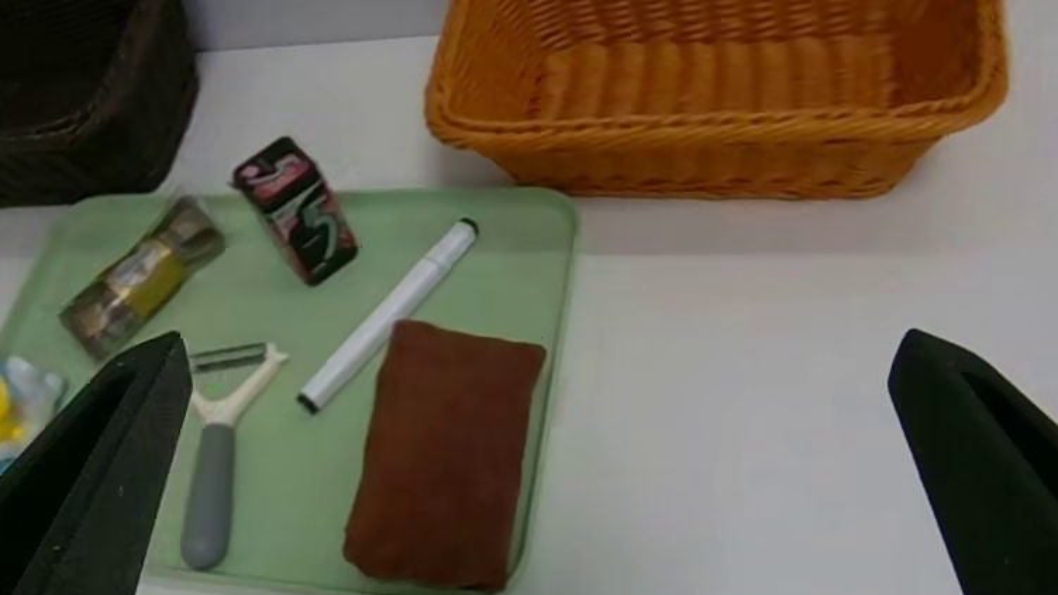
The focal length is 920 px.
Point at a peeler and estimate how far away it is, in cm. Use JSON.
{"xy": [209, 495], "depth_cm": 49.1}
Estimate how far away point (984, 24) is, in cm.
43.9
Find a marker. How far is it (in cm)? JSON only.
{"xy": [428, 272], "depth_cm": 53.7}
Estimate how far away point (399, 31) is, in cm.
67.4
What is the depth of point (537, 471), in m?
0.475
